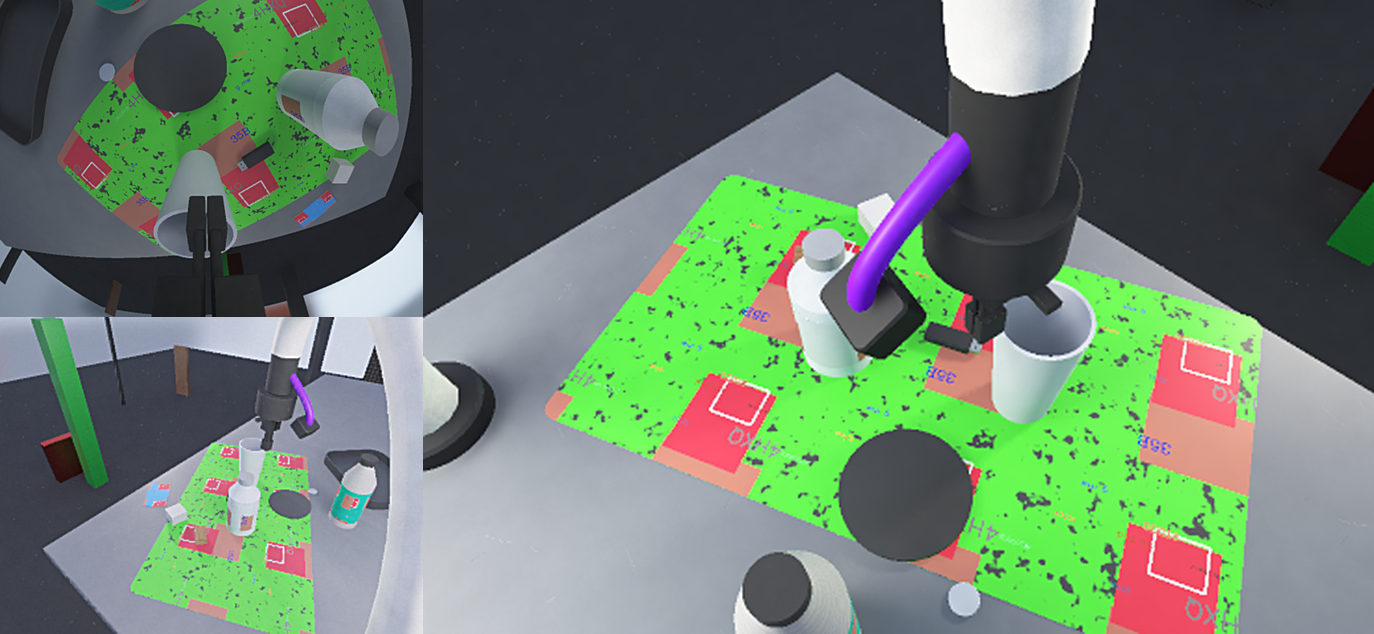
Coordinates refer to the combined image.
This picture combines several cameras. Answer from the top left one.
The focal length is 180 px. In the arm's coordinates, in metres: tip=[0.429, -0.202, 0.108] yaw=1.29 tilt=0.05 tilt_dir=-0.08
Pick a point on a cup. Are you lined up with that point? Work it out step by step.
Cup: at (185, 185)
Where the gripper would land: (203, 132)
Error right in the image ~ -0.016 m
Error up in the image ~ -0.015 m
Image right, in the arm's axes = (cos(yaw), sin(yaw)) = (cos(1.29), sin(1.29)) = (0.277, 0.961)
Image up, in the arm's axes = (-sin(yaw), cos(yaw)) = (-0.961, 0.277)
Move = error right * image right + error up * image up = -0.016 * (0.277, 0.961) + (-0.015) * (-0.961, 0.277) = (0.010, -0.020) m
New position = tip + move = (0.429, -0.202) + (0.010, -0.020) = (0.439, -0.222) m
Length of the move = sqrt(0.010**2 + (-0.020)**2) = 0.022 m
Lined up (within 0.02 m)? 0.022 >= 0.02, so no
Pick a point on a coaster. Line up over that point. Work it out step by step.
Coaster: at (179, 68)
Where the gripper would land: (203, 132)
Error right in the image ~ -0.022 m
Error up in the image ~ 0.078 m
Image right, in the arm's axes = (cos(yaw), sin(yaw)) = (cos(1.29), sin(1.29)) = (0.277, 0.961)
Image up, in the arm's axes = (-sin(yaw), cos(yaw)) = (-0.961, 0.277)
Move = error right * image right + error up * image up = -0.022 * (0.277, 0.961) + 0.078 * (-0.961, 0.277) = (-0.081, 0.000) m
New position = tip + move = (0.429, -0.202) + (-0.081, 0.000) = (0.348, -0.202) m
Length of the move = sqrt((-0.081)**2 + 0.000**2) = 0.081 m
Lined up before the move (within 0.02 m)? 0.081 >= 0.02, so no
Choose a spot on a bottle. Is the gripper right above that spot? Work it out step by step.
Bottle: at (337, 110)
Where the gripper would land: (203, 132)
Error right in the image ~ 0.092 m
Error up in the image ~ 0.057 m
Image right, in the arm's axes = (cos(yaw), sin(yaw)) = (cos(1.29), sin(1.29)) = (0.277, 0.961)
Image up, in the arm's axes = (-sin(yaw), cos(yaw)) = (-0.961, 0.277)
Move = error right * image right + error up * image up = 0.092 * (0.277, 0.961) + 0.057 * (-0.961, 0.277) = (-0.029, 0.104) m
New position = tip + move = (0.429, -0.202) + (-0.029, 0.104) = (0.400, -0.098) m
Length of the move = sqrt((-0.029)**2 + 0.104**2) = 0.108 m
Lined up (within 0.02 m)? 0.108 >= 0.02, so no
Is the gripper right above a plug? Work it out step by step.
Plug: at (256, 156)
Where the gripper would land: (203, 132)
Error right in the image ~ 0.066 m
Error up in the image ~ -0.029 m
Image right, in the arm's axes = (cos(yaw), sin(yaw)) = (cos(1.29), sin(1.29)) = (0.277, 0.961)
Image up, in the arm's axes = (-sin(yaw), cos(yaw)) = (-0.961, 0.277)
Move = error right * image right + error up * image up = 0.066 * (0.277, 0.961) + (-0.029) * (-0.961, 0.277) = (0.046, 0.055) m
New position = tip + move = (0.429, -0.202) + (0.046, 0.055) = (0.475, -0.147) m
Length of the move = sqrt(0.046**2 + 0.055**2) = 0.072 m
Lined up (within 0.02 m)? 0.072 >= 0.02, so no
